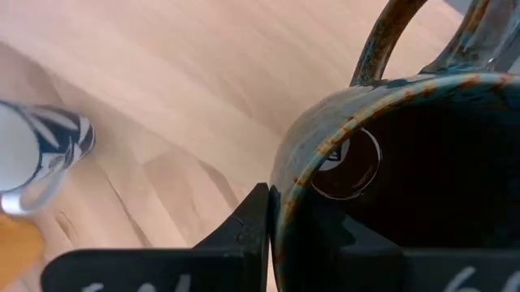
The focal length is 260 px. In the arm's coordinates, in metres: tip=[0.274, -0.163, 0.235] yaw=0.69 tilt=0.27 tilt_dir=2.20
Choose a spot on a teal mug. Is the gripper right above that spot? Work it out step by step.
Teal mug: pixel (403, 165)
Where the gripper would land: (283, 192)
Error right in the picture ≈ 0.076 m
Error up in the picture ≈ 0.004 m
Picture right, in the arm's axes = (cos(yaw), sin(yaw)) = (cos(0.69), sin(0.69)) = (0.771, 0.637)
Picture up, in the arm's axes = (-sin(yaw), cos(yaw)) = (-0.637, 0.771)
Move = error right × picture right + error up × picture up = 0.076 × (0.771, 0.637) + 0.004 × (-0.637, 0.771) = (0.056, 0.051) m
Target = tip + move = (0.274, -0.163) + (0.056, 0.051) = (0.330, -0.112) m
Length of the move = √(0.056² + 0.051²) = 0.076 m
Lined up (within 0.02 m)? 0.076 ≥ 0.02, so no
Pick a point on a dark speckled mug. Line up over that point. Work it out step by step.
Dark speckled mug: pixel (459, 85)
Where the gripper would land: (283, 192)
Error right in the picture ≈ 0.041 m
Error up in the picture ≈ 0.039 m
Picture right, in the arm's axes = (cos(yaw), sin(yaw)) = (cos(0.69), sin(0.69)) = (0.771, 0.637)
Picture up, in the arm's axes = (-sin(yaw), cos(yaw)) = (-0.637, 0.771)
Move = error right × picture right + error up × picture up = 0.041 × (0.771, 0.637) + 0.039 × (-0.637, 0.771) = (0.007, 0.056) m
Target = tip + move = (0.274, -0.163) + (0.007, 0.056) = (0.281, -0.107) m
Length of the move = √(0.007² + 0.056²) = 0.056 m
Already lined up (within 0.02 m)? 0.056 ≥ 0.02, so no
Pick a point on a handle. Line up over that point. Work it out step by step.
Handle: pixel (479, 49)
Where the gripper would land: (283, 192)
Error right in the picture ≈ 0.055 m
Error up in the picture ≈ 0.051 m
Picture right, in the arm's axes = (cos(yaw), sin(yaw)) = (cos(0.69), sin(0.69)) = (0.771, 0.637)
Picture up, in the arm's axes = (-sin(yaw), cos(yaw)) = (-0.637, 0.771)
Move = error right × picture right + error up × picture up = 0.055 × (0.771, 0.637) + 0.051 × (-0.637, 0.771) = (0.010, 0.074) m
Target = tip + move = (0.274, -0.163) + (0.010, 0.074) = (0.284, -0.089) m
Length of the move = √(0.010² + 0.074²) = 0.075 m
Already lined up (within 0.02 m)? 0.075 ≥ 0.02, so no
